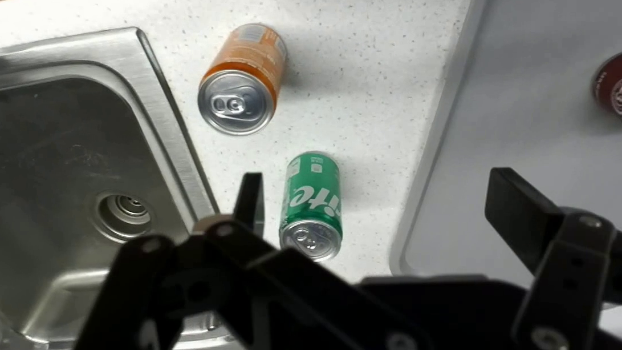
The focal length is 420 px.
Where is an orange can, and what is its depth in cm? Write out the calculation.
Position in the image: (244, 75)
Endpoints: (208, 70), (280, 88)
Size in pixels = √((280 − 208)² + (88 − 70)²) = 74 px
Real size ≈ 5.2 cm
Depth = focal length × real size / size in pixels = 420 × 5.2 / 74 = 29.5 cm
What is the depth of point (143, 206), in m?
0.710
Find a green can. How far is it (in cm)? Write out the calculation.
Position in the image: (309, 230)
Endpoints: (283, 206), (340, 206)
Size in pixels = 340 − 283 = 57 px
Real size ≈ 5.2 cm
Depth = focal length × real size / size in pixels = 420 × 5.2 / 57 = 38.3 cm
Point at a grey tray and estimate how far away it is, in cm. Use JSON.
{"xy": [565, 0], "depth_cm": 33.9}
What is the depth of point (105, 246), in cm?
72.2
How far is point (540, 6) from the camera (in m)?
0.342
